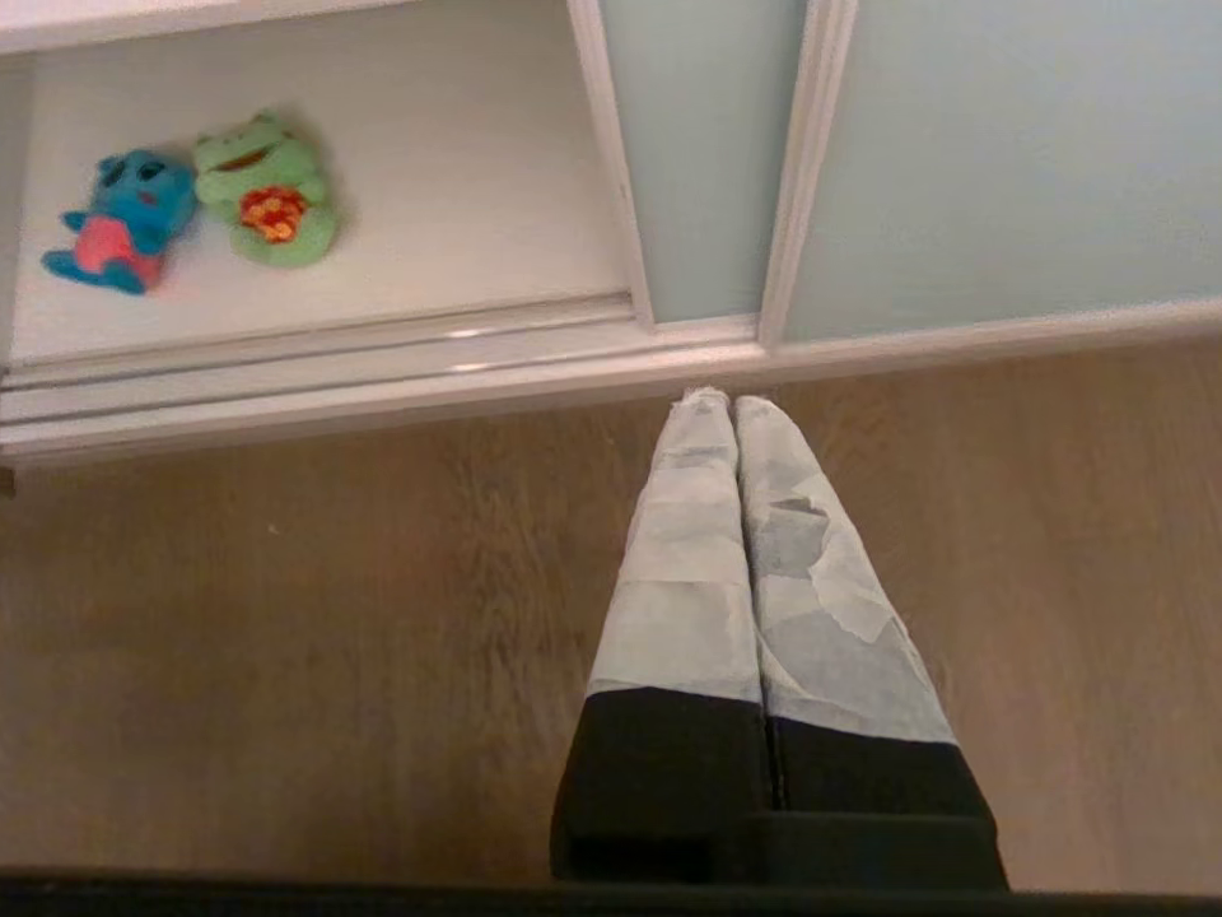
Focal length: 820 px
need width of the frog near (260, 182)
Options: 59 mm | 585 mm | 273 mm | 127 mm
127 mm
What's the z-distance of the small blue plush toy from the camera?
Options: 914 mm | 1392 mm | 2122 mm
914 mm
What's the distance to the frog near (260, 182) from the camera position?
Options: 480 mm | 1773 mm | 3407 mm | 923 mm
923 mm
